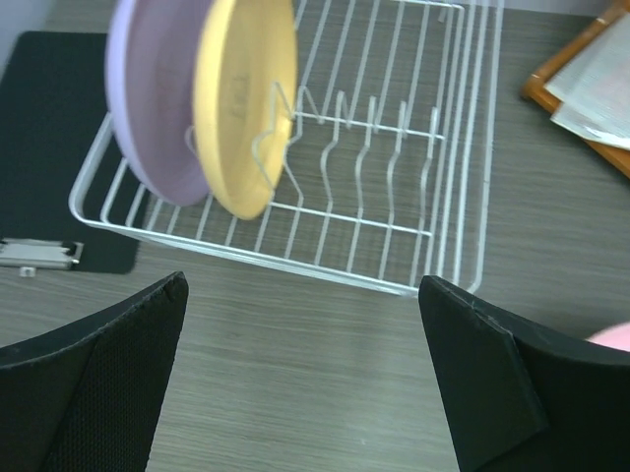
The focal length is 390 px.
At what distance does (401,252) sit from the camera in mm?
387

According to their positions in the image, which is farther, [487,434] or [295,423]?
[295,423]

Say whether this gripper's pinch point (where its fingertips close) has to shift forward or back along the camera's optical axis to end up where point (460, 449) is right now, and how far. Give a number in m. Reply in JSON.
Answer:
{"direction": "back", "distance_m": 0.036}

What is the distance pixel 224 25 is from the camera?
0.240 m

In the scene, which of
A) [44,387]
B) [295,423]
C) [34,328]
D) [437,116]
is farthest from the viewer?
[437,116]

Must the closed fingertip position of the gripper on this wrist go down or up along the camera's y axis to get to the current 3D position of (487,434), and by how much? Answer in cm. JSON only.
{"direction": "down", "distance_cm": 3.1}

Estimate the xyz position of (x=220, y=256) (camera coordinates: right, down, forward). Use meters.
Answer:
(-0.096, 0.018, 0.388)

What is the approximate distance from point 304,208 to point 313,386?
0.573 feet

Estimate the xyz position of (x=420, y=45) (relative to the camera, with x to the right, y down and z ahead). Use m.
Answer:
(0.128, -0.236, 0.469)

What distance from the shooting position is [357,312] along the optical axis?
369 millimetres

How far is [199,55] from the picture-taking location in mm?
245

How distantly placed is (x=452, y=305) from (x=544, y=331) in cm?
3.1

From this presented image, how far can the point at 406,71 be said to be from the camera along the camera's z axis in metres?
0.458

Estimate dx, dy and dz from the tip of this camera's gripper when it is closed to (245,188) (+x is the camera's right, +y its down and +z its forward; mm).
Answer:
(-58, -61, 186)

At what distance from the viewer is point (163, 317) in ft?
0.411

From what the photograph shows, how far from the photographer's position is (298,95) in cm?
44.7

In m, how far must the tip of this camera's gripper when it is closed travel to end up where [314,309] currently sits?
0.227

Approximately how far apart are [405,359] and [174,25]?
13.61 inches

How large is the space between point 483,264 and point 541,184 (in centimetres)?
11.4

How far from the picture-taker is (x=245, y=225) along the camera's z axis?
1.311 ft

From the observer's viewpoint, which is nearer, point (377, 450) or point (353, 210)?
point (377, 450)

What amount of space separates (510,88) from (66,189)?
0.514m

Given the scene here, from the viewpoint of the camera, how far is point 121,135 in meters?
0.257

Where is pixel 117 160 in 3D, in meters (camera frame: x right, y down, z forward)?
(-0.220, -0.086, 0.427)

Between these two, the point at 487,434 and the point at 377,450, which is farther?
the point at 377,450

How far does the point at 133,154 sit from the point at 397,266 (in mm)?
252

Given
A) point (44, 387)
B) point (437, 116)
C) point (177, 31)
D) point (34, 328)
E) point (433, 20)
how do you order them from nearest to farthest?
point (44, 387) < point (177, 31) < point (34, 328) < point (437, 116) < point (433, 20)
